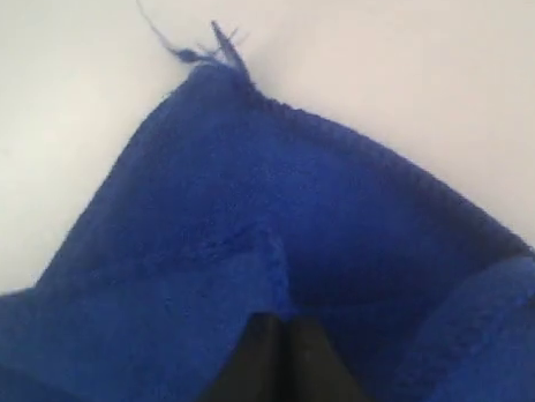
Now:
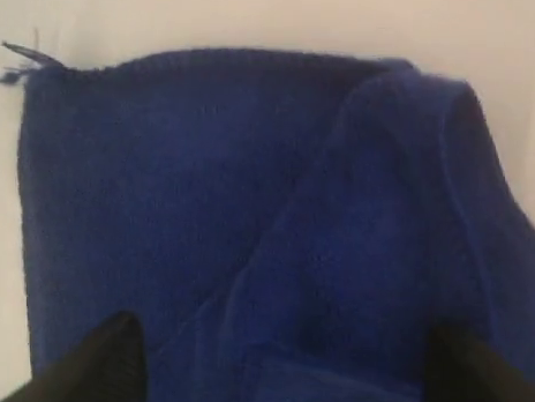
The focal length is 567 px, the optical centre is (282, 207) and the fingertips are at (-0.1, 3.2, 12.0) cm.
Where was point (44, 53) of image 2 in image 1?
[239, 56]
